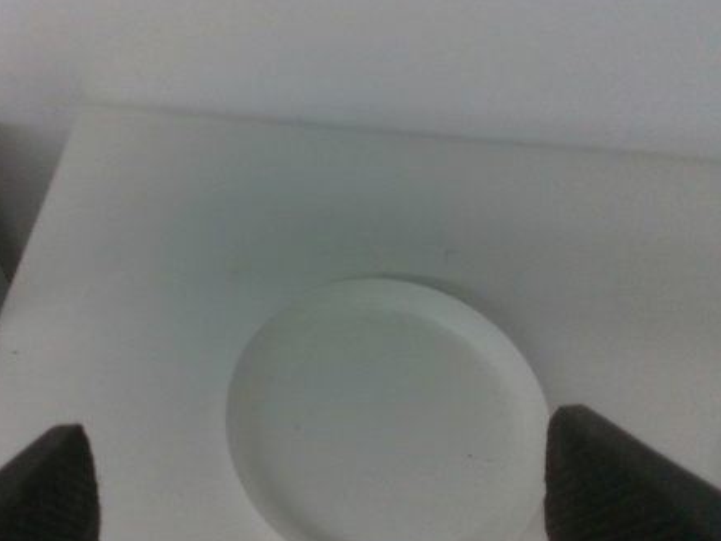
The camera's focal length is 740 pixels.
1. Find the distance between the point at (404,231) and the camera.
Roughly 52.7 centimeters.
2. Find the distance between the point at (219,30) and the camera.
Roughly 52.0 centimeters.
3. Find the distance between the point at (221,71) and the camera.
Roughly 54.9 centimeters.
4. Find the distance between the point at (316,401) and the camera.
Roughly 43.5 centimeters.
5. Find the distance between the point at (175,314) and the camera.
Roughly 46.6 centimeters.
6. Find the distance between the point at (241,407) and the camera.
Roughly 42.1 centimeters.
